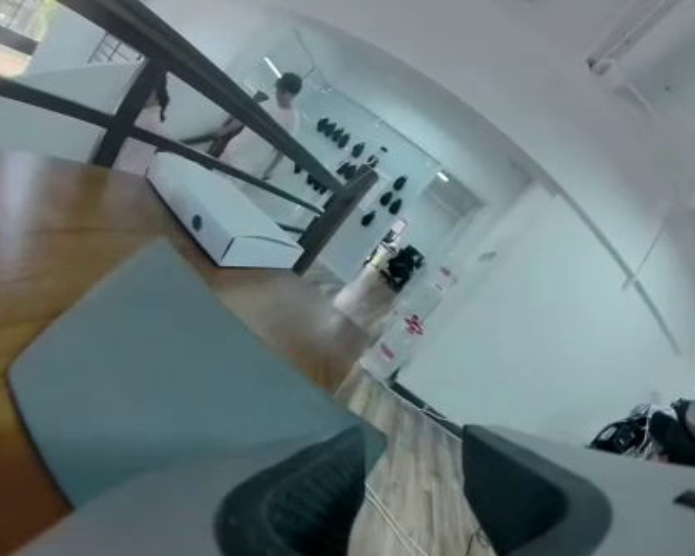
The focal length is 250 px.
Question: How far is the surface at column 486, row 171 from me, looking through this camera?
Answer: About 317 cm from the camera.

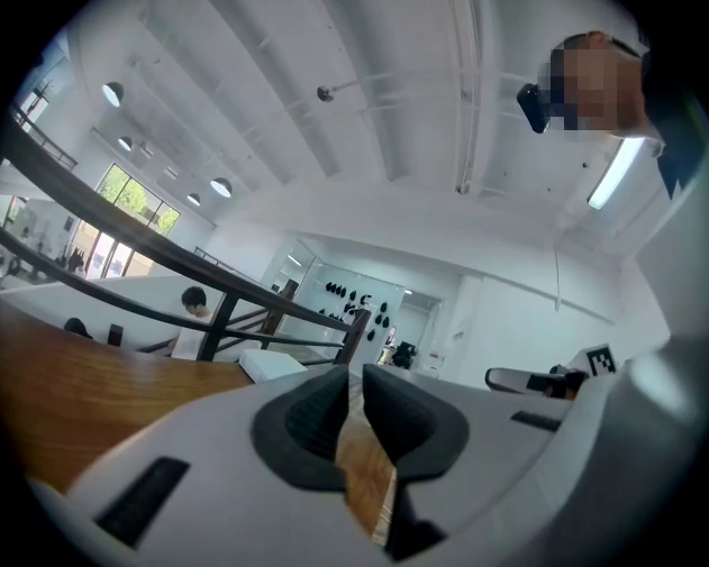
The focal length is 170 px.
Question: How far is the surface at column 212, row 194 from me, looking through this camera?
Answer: About 426 cm from the camera.

